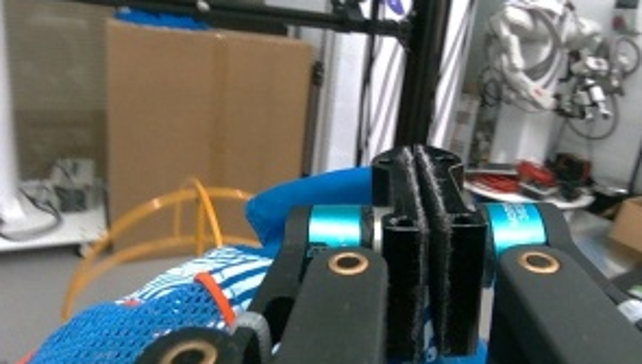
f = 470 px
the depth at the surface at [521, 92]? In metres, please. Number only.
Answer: 2.58
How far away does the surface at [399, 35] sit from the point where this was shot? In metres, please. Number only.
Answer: 1.26
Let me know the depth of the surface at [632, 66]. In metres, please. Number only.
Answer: 2.84
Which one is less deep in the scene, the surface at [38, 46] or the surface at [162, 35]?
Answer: surface at [162, 35]
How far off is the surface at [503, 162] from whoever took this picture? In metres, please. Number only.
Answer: 2.97
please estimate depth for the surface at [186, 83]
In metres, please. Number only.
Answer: 1.73
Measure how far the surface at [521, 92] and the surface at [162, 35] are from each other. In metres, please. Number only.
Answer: 1.91
